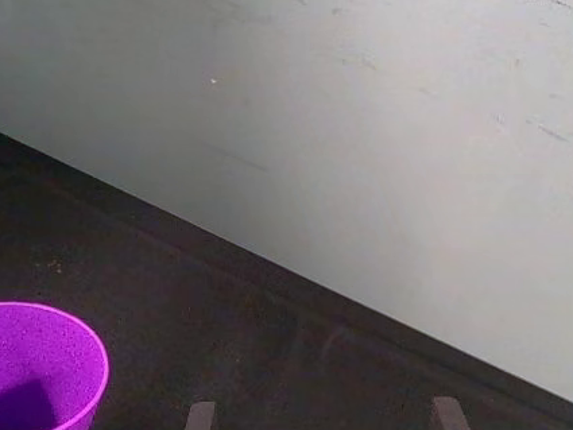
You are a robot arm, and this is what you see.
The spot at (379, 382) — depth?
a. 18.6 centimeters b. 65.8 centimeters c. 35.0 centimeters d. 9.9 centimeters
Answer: c
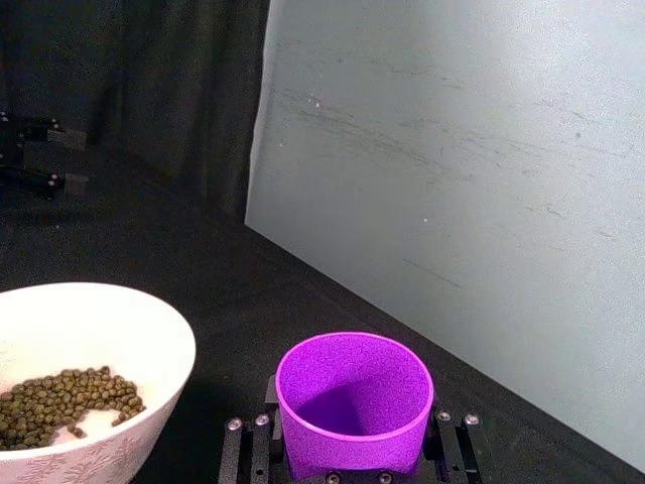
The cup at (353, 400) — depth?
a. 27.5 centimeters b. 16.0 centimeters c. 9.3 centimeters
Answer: b
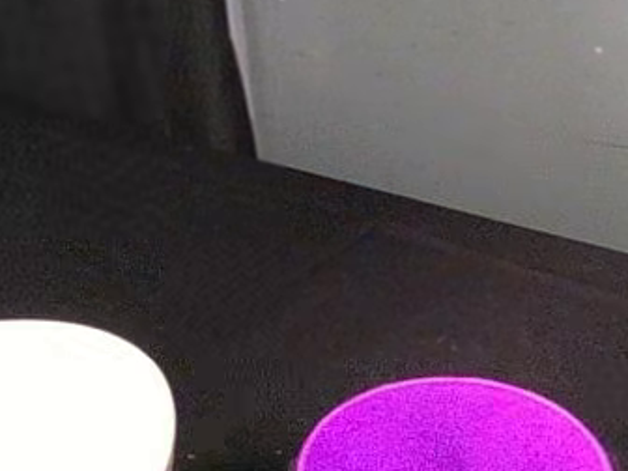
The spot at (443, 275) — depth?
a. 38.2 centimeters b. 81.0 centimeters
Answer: a
